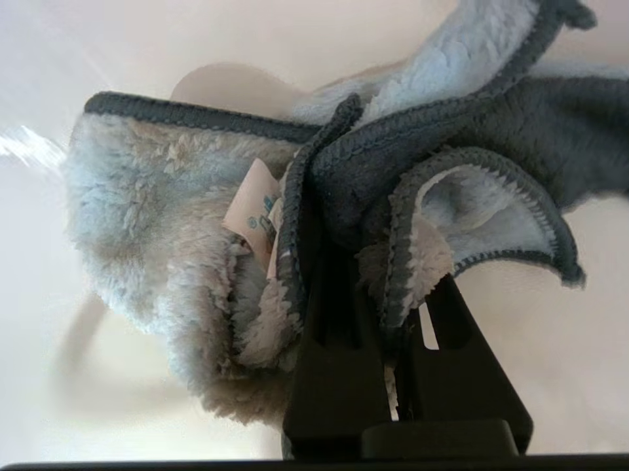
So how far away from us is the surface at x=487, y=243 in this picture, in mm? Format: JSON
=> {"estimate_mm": 136}
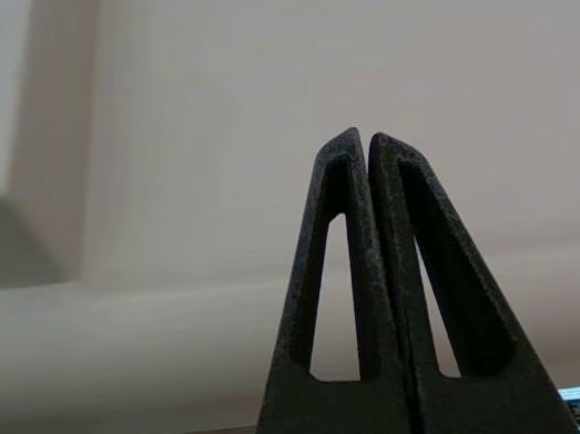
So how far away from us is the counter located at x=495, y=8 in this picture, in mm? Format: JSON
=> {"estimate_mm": 297}
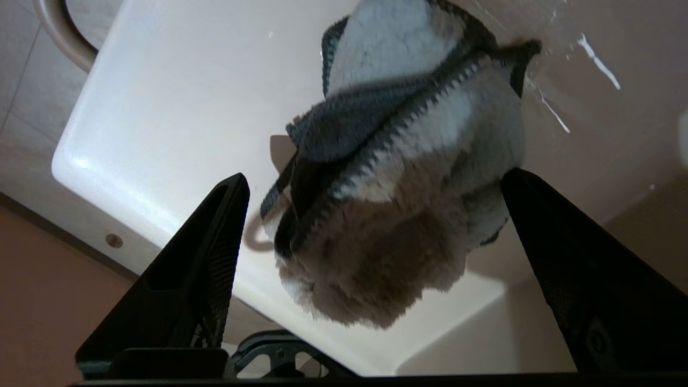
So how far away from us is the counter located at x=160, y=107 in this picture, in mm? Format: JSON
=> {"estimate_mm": 151}
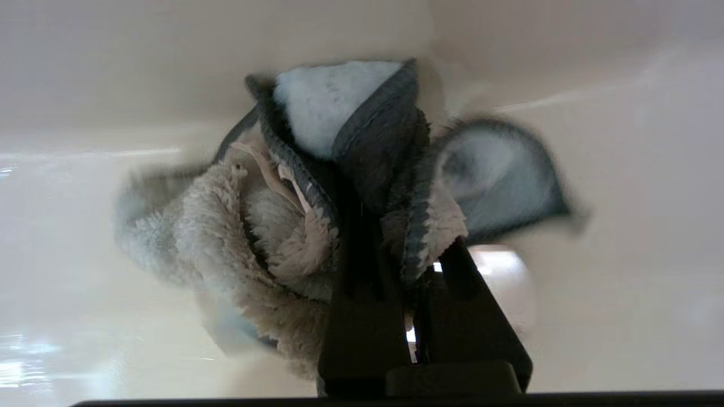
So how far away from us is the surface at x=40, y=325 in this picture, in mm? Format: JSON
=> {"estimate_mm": 181}
